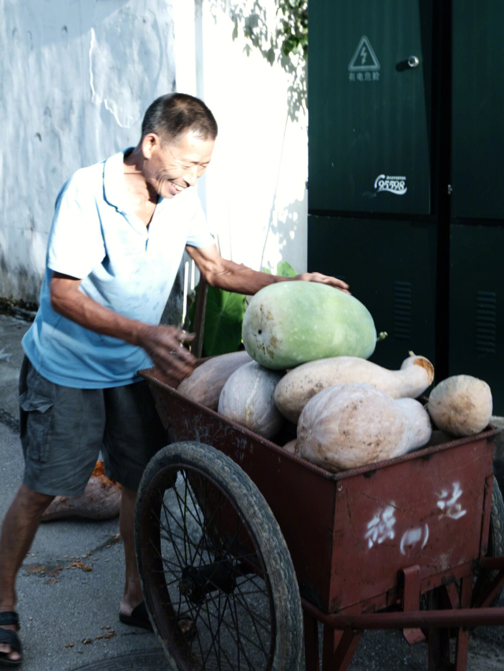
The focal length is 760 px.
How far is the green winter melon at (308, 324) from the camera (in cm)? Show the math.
Edges: (241, 331), (371, 315)
Actual size ~ 37.3 cm
Size in pixels = sqrt((371 - 241)**2 + (331 - 315)**2) = 131 px
Distance = focal length * actual size / size in pixels = 760 * 37.3 / 131 = 216.4 cm
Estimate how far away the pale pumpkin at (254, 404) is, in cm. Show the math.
Edges: (222, 388), (283, 420)
Actual size ~ 19.1 cm
Size in pixels = sqrt((283 - 222)**2 + (420 - 388)**2) = 69 px
Distance = focal length * actual size / size in pixels = 760 * 19.1 / 69 = 210.4 cm
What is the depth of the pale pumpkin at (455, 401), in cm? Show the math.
Edges: (426, 406), (492, 406)
Actual size ~ 16.5 cm
Size in pixels = 492 - 426 = 66 px
Distance = focal length * actual size / size in pixels = 760 * 16.5 / 66 = 190.0 cm
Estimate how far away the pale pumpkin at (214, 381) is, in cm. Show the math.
Edges: (244, 350), (204, 406)
Actual size ~ 21.3 cm
Size in pixels = sqrt((244 - 204)**2 + (406 - 350)**2) = 69 px
Distance = focal length * actual size / size in pixels = 760 * 21.3 / 69 = 234.6 cm
